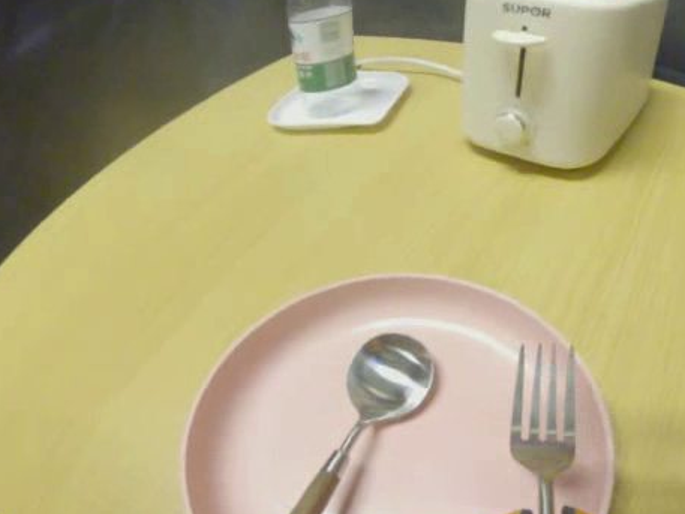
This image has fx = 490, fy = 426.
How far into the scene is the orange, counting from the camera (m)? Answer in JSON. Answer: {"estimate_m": null}
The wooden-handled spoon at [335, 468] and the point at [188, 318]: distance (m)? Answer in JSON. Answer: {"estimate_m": 0.182}
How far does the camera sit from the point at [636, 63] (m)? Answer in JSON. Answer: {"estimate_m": 0.320}
